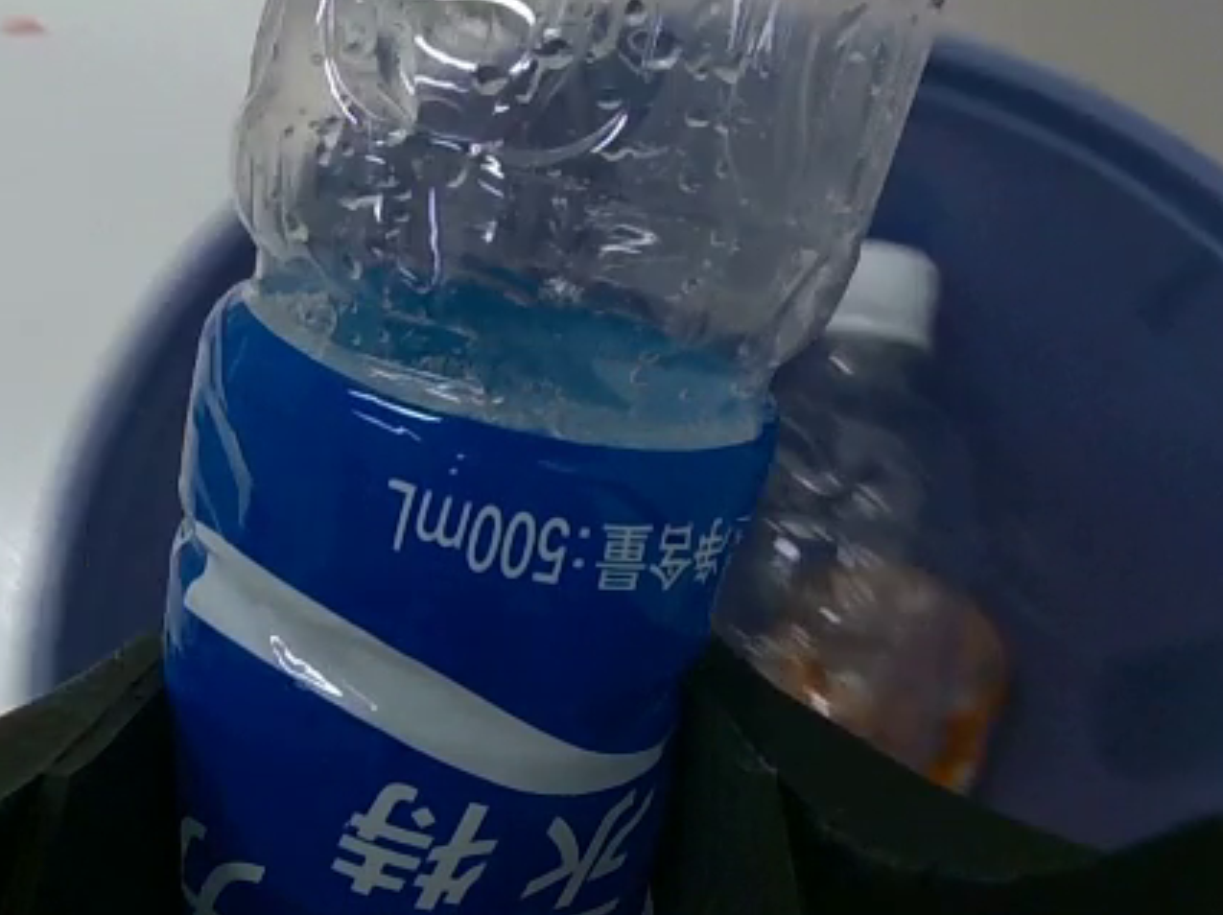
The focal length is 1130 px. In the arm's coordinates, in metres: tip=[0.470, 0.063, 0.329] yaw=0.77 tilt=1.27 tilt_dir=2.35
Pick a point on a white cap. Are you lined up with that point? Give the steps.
White cap: at (887, 297)
Where the gripper would land if it went straight down: (438, 611)
Offset right in the picture: about 0.095 m
Offset up in the picture: about 0.098 m
Picture right, in the arm's axes = (cos(yaw), sin(yaw)) = (cos(0.77), sin(0.77)) = (0.718, 0.696)
Picture up, in the arm's axes = (-sin(yaw), cos(yaw)) = (-0.696, 0.718)
Move = offset right * picture right + offset up * picture up = 0.095 * (0.718, 0.696) + 0.098 * (-0.696, 0.718) = (0.000, 0.136) m
Goal = tip + move = (0.470, 0.063) + (0.000, 0.136) = (0.470, 0.199) m
Length of the move = sqrt(0.000^2 + 0.136^2) = 0.136 m
Lined up (within 0.02 m)? 0.136 >= 0.02, so no
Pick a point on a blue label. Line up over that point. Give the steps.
Blue label: at (473, 677)
Where the gripper would land if it went straight down: (438, 611)
Offset right in the picture: about 0.007 m
Offset up in the picture: about -0.018 m
Picture right, in the arm's axes = (cos(yaw), sin(yaw)) = (cos(0.77), sin(0.77)) = (0.718, 0.696)
Picture up, in the arm's axes = (-sin(yaw), cos(yaw)) = (-0.696, 0.718)
Move = offset right * picture right + offset up * picture up = 0.007 * (0.718, 0.696) + (-0.018) * (-0.696, 0.718) = (0.018, -0.008) m
Goal = tip + move = (0.470, 0.063) + (0.018, -0.008) = (0.488, 0.055) m
Length of the move = sqrt(0.018^2 + (-0.008)^2) = 0.01970 m
Lined up to begin with (within 0.02 m)? 0.01970 < 0.02, so yes
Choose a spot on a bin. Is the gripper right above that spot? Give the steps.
Bin: at (1192, 620)
Where the gripper would land if it went straight down: (438, 611)
Offset right in the picture: about 0.156 m
Offset up in the picture: about 0.024 m
Picture right, in the arm's axes = (cos(yaw), sin(yaw)) = (cos(0.77), sin(0.77)) = (0.718, 0.696)
Picture up, in the arm's axes = (-sin(yaw), cos(yaw)) = (-0.696, 0.718)
Move = offset right * picture right + offset up * picture up = 0.156 * (0.718, 0.696) + 0.024 * (-0.696, 0.718) = (0.095, 0.126) m
Goal = tip + move = (0.470, 0.063) + (0.095, 0.126) = (0.565, 0.189) m
Length of the move = sqrt(0.095^2 + 0.126^2) = 0.158 m
Lined up (within 0.02 m)? 0.158 >= 0.02, so no
